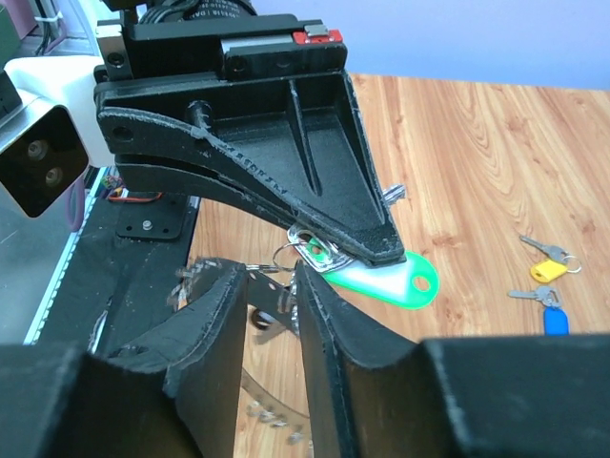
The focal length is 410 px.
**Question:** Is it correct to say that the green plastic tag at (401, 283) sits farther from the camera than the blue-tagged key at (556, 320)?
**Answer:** no

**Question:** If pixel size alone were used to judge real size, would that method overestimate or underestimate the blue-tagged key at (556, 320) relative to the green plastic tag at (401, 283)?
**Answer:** underestimate

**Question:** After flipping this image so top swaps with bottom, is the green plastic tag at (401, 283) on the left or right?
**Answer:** right

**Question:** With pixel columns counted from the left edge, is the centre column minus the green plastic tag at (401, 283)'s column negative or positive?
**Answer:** negative

